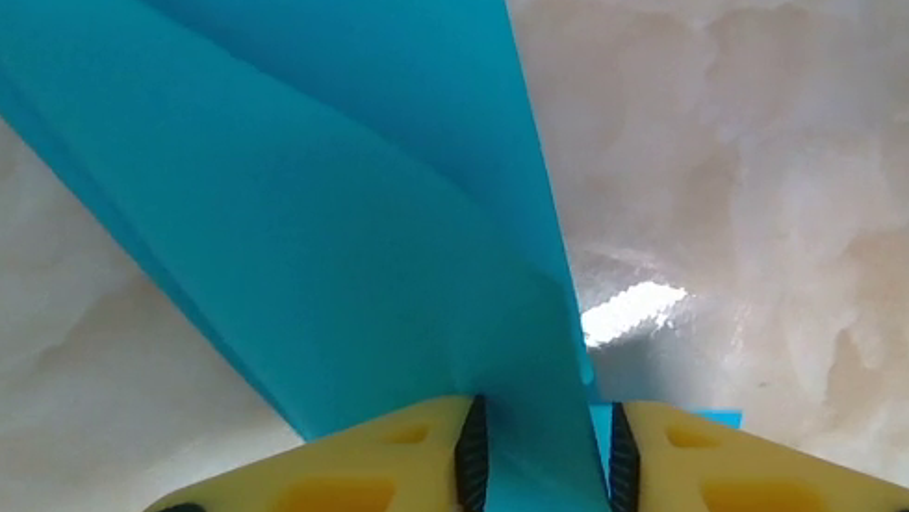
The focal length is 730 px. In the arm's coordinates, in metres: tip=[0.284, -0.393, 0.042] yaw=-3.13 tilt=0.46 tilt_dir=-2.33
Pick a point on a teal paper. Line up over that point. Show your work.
Teal paper: at (236, 17)
Going straight down, the gripper lands at: (511, 380)
Offset right in the picture ≈ -0.036 m
Offset up in the picture ≈ 0.053 m
Picture right, in the arm's axes = (cos(yaw), sin(yaw)) = (cos(-3.13), sin(-3.13)) = (-1.000, -0.012)
Picture up, in the arm's axes = (-sin(yaw), cos(yaw)) = (0.012, -1.000)
Move = offset right · picture right + offset up · picture up = -0.036 · (-1.000, -0.012) + 0.053 · (0.012, -1.000) = (0.037, -0.053) m
New position = tip + move = (0.284, -0.393) + (0.037, -0.053) = (0.321, -0.446) m
Length of the move = √(0.037² + (-0.053)²) = 0.065 m
Already lined up (within 0.02 m)? 0.065 ≥ 0.02, so no
